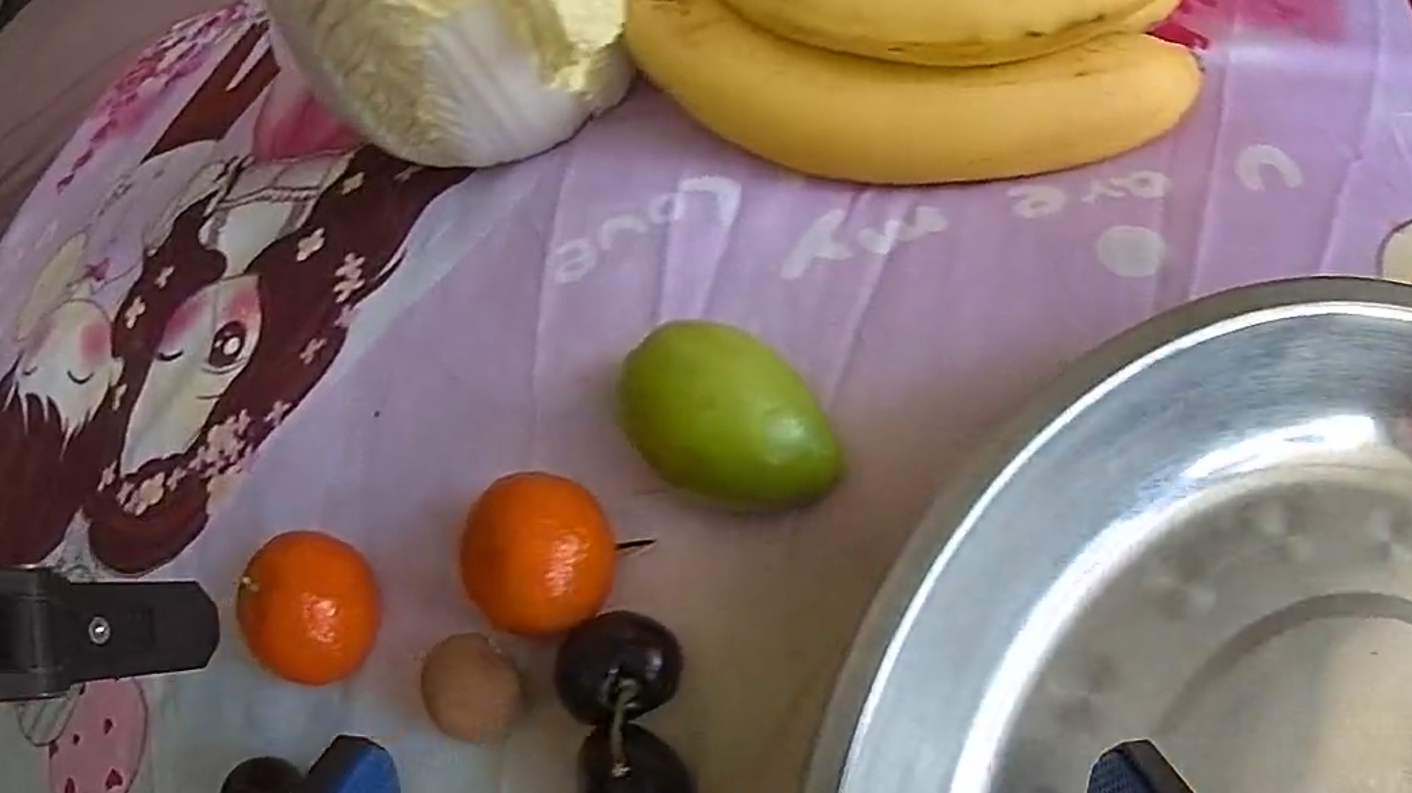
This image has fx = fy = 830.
**Question:** In the image, which direction should the tangerine seen at (310, 605) be nudged to increase its distance from the green fruit seen at (723, 421), left or right?
**Answer:** Left

**Question:** Cropping slivers off the image's upper edge, which object is lost sooner, the green fruit seen at (723, 421) or the tangerine seen at (310, 605)?
**Answer:** The green fruit

**Question:** In a list sorted by decreasing x-coordinate, would an object exactly at the image centre come before or after the tangerine seen at (310, 605)?
**Answer:** Before

**Question:** Sweeping a ruler's edge top-to-bottom across the picture, which object does it meet first, the tangerine seen at (310, 605) or the green fruit seen at (723, 421)?
**Answer:** The green fruit

